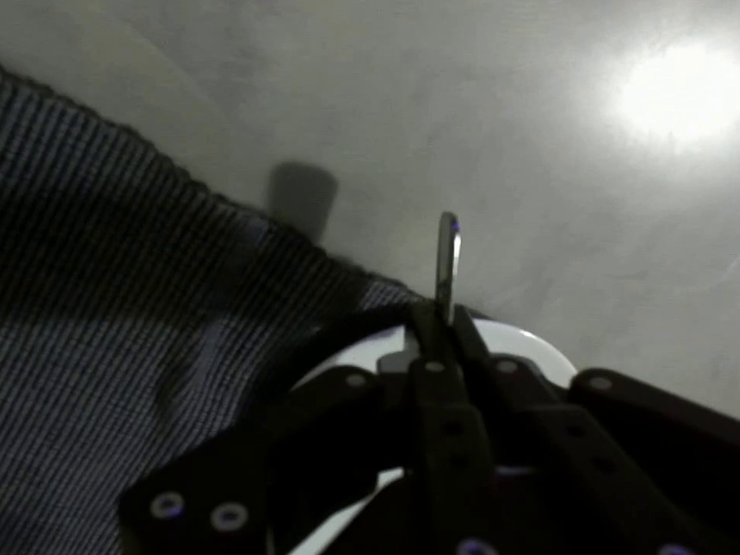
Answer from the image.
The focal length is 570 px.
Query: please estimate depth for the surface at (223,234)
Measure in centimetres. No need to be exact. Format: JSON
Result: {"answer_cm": 17}
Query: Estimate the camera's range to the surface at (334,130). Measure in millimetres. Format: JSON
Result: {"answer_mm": 168}
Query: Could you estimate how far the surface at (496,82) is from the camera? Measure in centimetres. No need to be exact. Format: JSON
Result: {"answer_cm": 17}
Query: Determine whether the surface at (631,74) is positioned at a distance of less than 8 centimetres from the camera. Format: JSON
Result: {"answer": false}
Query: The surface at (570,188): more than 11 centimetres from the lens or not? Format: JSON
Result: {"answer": true}
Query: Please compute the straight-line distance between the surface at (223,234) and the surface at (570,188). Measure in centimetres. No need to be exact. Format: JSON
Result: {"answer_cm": 12}
